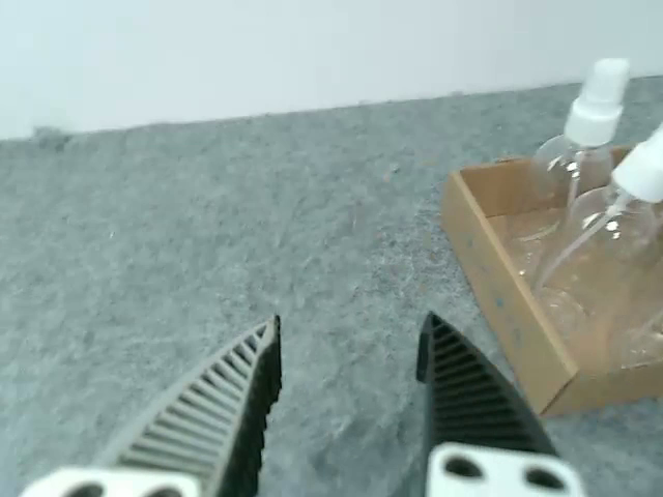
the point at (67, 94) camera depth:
43.3 cm.
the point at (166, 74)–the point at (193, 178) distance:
13.8 cm.
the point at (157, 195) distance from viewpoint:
34.8 cm.
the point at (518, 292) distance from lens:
24.5 cm.
